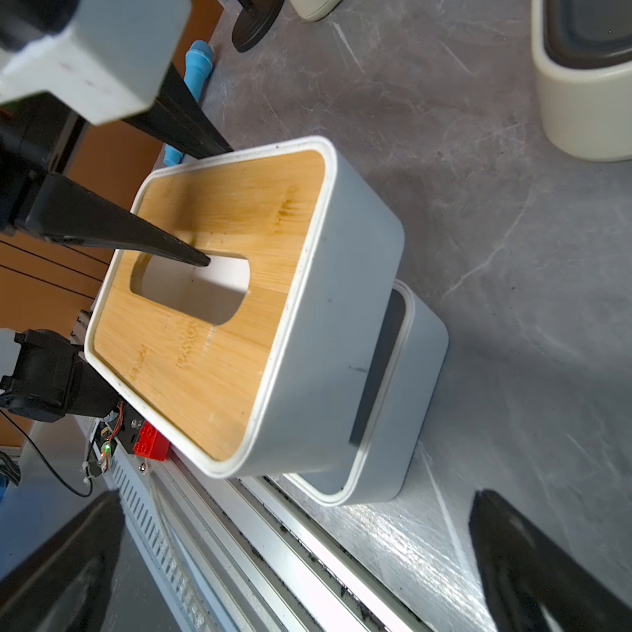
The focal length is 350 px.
What's the z-distance of the bamboo-lidded tissue box from the camera?
Answer:
0.141 m
For my lab report, what is the width of the bamboo-lidded tissue box?
Answer:
0.126 m
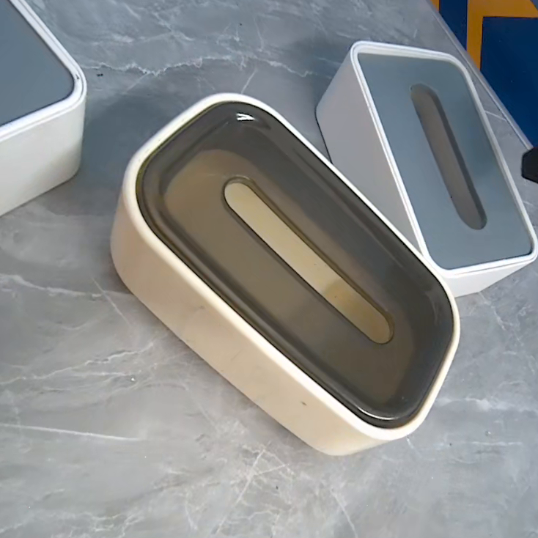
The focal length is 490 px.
What's the z-distance of the grey oval-slotted lid located at x=234, y=146 from the camera?
Answer:
0.273 m
